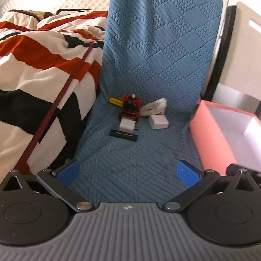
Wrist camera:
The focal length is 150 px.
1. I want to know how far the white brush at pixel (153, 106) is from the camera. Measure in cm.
~47.6 cm.
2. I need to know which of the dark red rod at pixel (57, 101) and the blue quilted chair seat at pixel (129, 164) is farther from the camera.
The blue quilted chair seat.
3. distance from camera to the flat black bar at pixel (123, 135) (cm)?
~41.0 cm.
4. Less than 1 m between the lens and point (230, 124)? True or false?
True.
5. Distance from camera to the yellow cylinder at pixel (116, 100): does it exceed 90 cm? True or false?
False.
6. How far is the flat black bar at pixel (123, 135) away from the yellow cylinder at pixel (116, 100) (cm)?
~14.1 cm.
